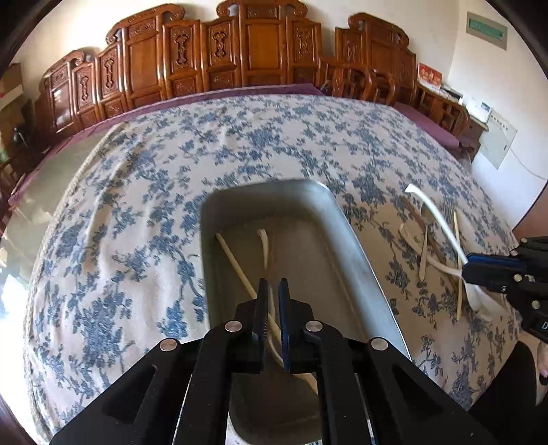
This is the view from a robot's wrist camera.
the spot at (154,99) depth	0.911 m.
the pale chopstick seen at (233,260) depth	0.196 m.
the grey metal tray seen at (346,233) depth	0.176 m.
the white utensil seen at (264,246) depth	0.212 m.
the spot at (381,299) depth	0.135 m.
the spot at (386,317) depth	0.130 m.
